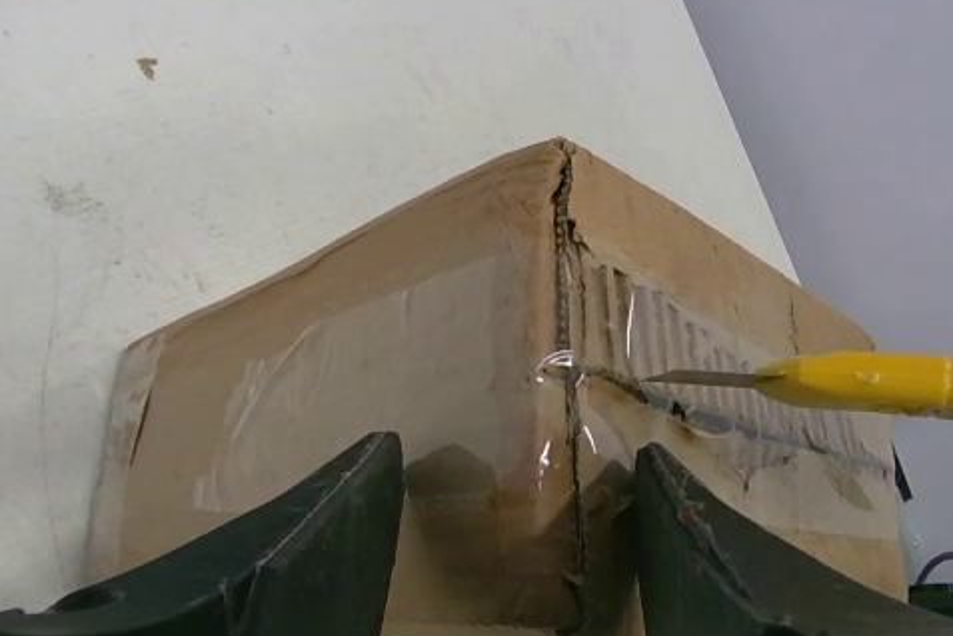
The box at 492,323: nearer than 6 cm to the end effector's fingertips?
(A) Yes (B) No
(A)
